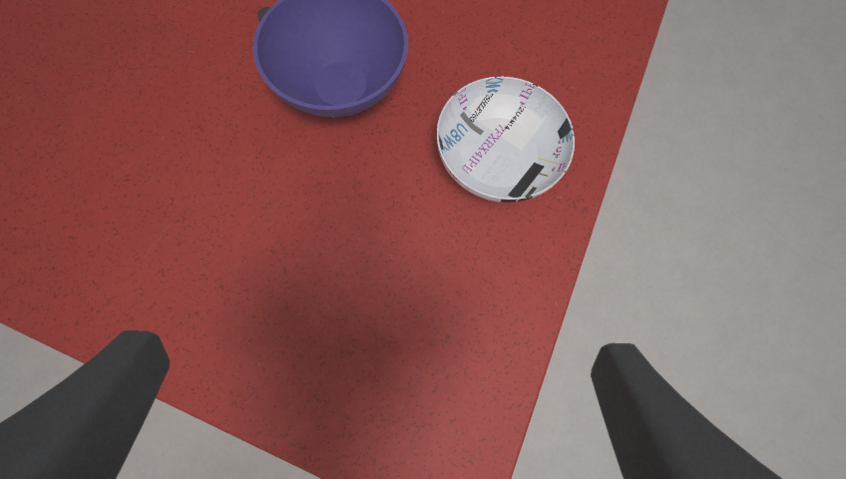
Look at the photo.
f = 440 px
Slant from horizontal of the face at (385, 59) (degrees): 50
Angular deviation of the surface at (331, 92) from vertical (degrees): 90
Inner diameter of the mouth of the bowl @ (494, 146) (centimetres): 11.3
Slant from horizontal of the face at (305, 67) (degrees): 43
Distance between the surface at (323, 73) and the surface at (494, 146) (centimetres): 17.5
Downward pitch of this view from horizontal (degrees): 73
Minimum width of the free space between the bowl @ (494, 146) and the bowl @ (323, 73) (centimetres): 4.4
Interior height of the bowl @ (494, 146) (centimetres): 2.8
